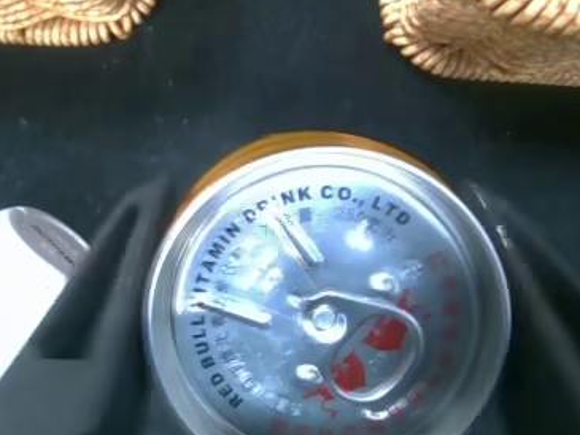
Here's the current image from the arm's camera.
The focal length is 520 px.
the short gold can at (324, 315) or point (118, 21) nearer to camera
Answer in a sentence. The short gold can at (324, 315) is closest.
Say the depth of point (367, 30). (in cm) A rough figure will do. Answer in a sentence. It's about 17 cm away.
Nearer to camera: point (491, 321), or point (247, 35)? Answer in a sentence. Point (491, 321) is closest.
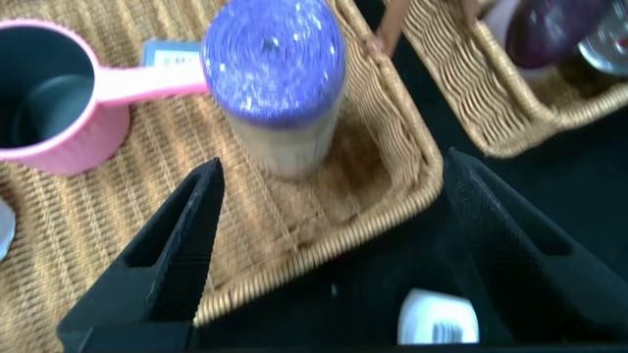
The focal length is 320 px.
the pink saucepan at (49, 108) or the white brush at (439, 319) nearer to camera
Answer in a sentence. The white brush is closest.
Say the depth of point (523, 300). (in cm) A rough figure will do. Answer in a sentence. It's about 8 cm away.
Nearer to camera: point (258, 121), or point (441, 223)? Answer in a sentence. Point (258, 121) is closest.
